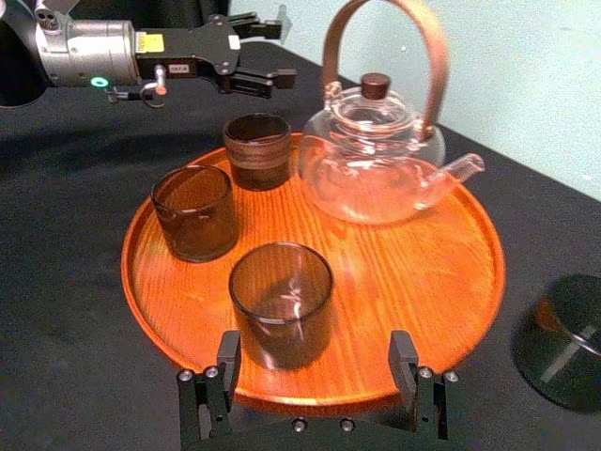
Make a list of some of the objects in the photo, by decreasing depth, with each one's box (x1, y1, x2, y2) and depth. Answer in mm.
- brown glass cup: [223, 114, 292, 191], 364 mm
- brown glass cup: [151, 165, 238, 262], 352 mm
- clear glass teapot: [299, 0, 485, 224], 319 mm
- round wooden tray: [121, 176, 505, 414], 308 mm
- brown glass cup: [229, 242, 333, 369], 288 mm

